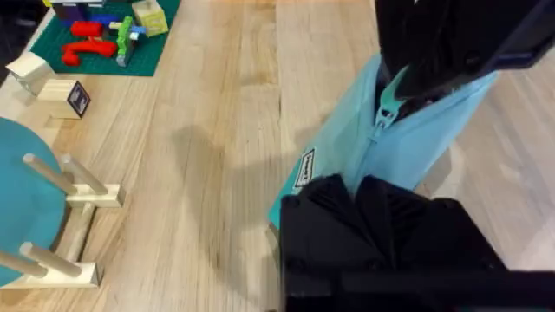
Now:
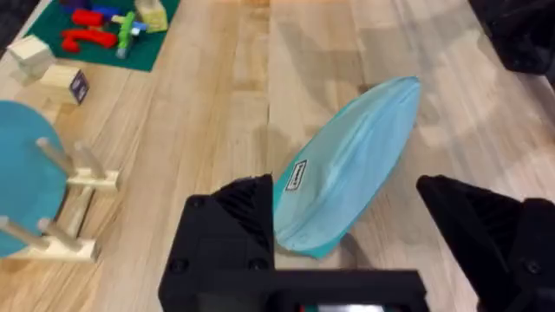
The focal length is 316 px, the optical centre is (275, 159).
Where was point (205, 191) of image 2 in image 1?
[215, 198]
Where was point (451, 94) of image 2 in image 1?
hidden
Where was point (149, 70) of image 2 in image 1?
[151, 75]
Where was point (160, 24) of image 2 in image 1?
[161, 26]
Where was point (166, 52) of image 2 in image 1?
[167, 54]
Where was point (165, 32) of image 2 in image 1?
[166, 34]
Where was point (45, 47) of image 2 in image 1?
[43, 62]
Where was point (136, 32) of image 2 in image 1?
[135, 37]
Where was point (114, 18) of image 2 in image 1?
[111, 25]
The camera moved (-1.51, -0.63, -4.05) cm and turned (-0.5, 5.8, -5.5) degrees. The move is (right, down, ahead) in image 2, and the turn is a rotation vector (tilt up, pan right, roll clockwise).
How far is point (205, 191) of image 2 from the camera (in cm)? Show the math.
Match in image 1: (215, 198)
Lens distortion: small
With the camera's turn undone = (215, 198) rotated by (0.5, -5.8, 5.5) degrees = (178, 189)
Shift in x = 178 − 205 = -27 px
Pixels from centre = 178 − 275 = -97 px
Depth = (focal length × move right − pixels from centre × move ahead) ÷ shift = (316 × (-1.51) − (-97) × (-4.05)) ÷ (-27) = (-477.16 − 392.85) ÷ (-27) = -870.01 ÷ (-27) = 32.2 cm
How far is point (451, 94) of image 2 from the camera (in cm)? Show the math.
Match in image 1: hidden, so can't triangulate
Estimated depth ≈ 45.1 cm
